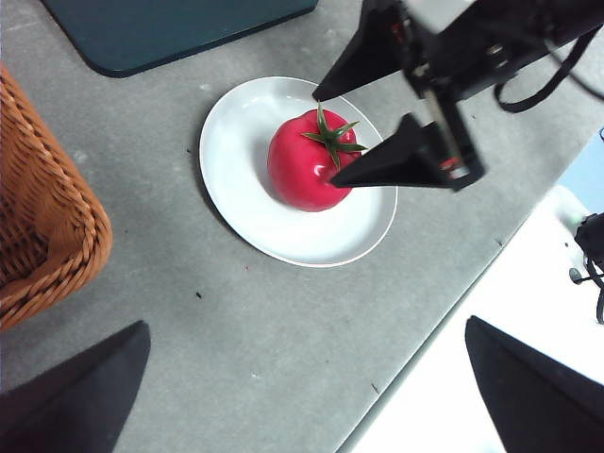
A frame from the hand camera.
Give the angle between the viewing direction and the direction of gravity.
31°.
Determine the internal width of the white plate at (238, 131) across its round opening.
177 mm.
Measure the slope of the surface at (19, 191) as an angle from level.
67°.
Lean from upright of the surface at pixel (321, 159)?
79°.
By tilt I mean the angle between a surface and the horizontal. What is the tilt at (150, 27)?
2°.
